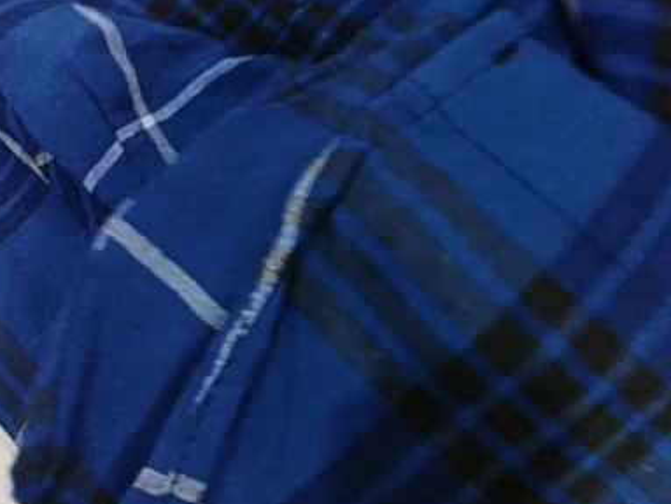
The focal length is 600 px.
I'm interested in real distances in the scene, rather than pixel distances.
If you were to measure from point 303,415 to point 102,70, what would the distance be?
9.8 centimetres

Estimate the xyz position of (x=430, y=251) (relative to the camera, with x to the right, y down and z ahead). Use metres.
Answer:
(0.018, 0.000, 0.111)

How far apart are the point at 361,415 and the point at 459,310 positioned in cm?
2.6

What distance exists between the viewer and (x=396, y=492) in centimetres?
10.0

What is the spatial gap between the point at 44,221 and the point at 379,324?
0.294 feet

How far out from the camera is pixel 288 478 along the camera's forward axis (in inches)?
3.94

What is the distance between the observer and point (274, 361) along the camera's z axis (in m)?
0.107

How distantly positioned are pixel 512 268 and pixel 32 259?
0.113 m

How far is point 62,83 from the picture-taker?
0.457 feet

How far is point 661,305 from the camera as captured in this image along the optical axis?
102mm

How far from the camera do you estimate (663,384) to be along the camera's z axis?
0.322 feet

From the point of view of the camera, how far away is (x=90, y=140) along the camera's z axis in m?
0.135

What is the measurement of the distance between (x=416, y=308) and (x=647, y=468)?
54 millimetres

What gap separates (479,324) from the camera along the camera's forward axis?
106 mm

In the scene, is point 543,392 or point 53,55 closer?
point 543,392

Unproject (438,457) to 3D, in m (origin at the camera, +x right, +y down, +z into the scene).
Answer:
(0.018, 0.037, 0.102)

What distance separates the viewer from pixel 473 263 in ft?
0.358

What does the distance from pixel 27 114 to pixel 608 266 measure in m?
0.144

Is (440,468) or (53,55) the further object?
(53,55)

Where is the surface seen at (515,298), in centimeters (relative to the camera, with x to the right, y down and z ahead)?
(3.3, 0.8, 10.6)
